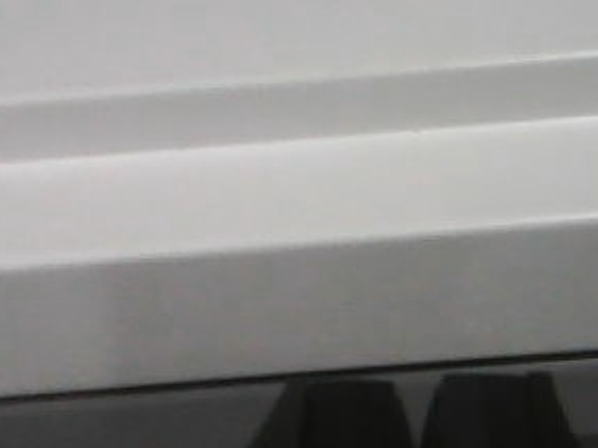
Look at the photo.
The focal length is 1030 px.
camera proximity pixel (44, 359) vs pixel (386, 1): pixel (44, 359)
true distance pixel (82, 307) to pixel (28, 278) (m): 0.012
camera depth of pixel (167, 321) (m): 0.146
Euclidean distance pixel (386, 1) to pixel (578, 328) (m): 0.065
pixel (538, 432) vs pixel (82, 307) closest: pixel (538, 432)
